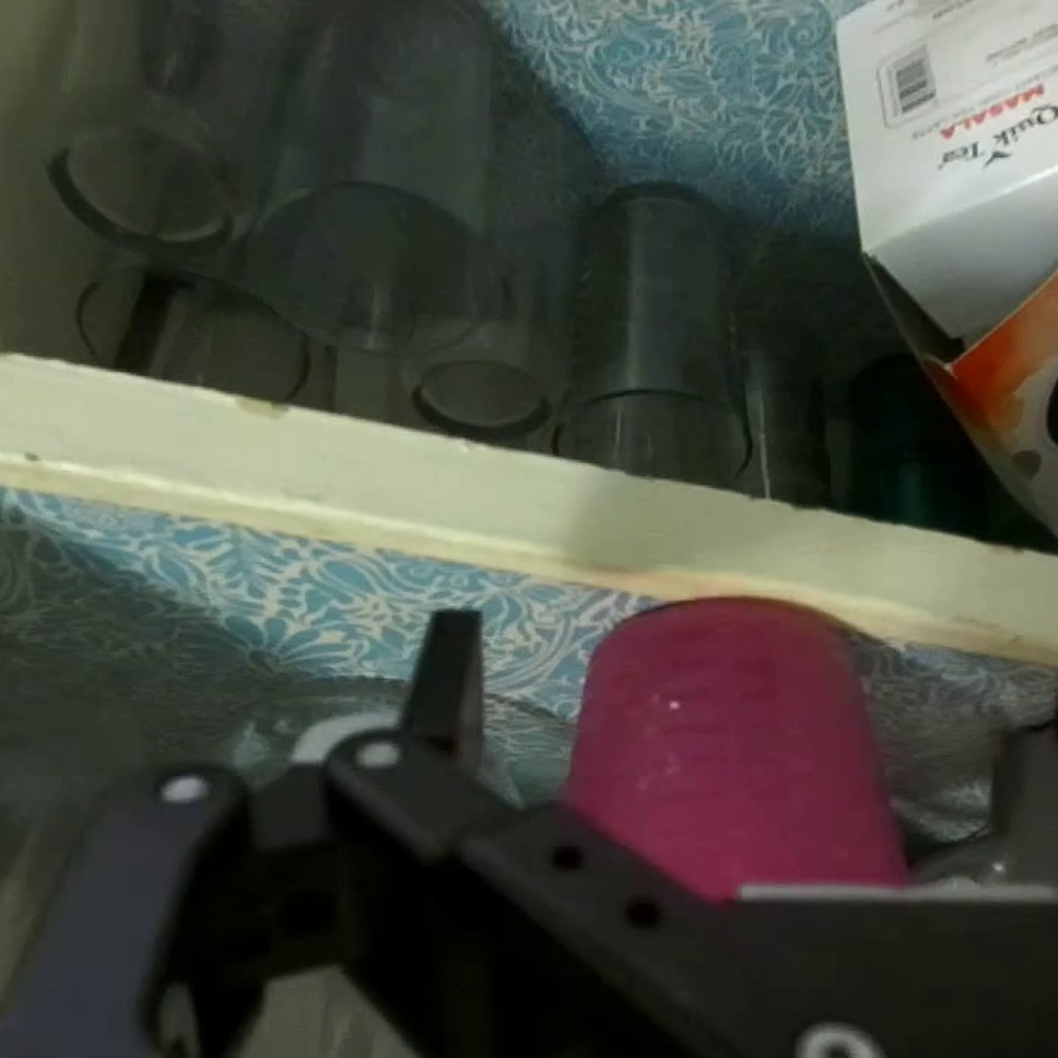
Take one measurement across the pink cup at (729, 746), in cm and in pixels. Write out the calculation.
Real size: about 6.1 cm
Opposite edges: (570, 759), (879, 735)
Size in pixels = sqrt((879 - 570)^2 + (759 - 735)^2) = 310 px
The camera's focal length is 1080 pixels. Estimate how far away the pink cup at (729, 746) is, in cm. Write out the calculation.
Depth = focal length * real size / size in pixels = 1080 * 6.1 / 310 = 21.3 cm
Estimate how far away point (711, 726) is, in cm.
19.7
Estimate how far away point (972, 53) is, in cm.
37.9
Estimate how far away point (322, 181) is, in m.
0.356
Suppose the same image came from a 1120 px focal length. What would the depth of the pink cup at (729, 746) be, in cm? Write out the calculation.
Depth = focal length * real size / size in pixels = 1120 * 6.1 / 310 = 22.0 cm
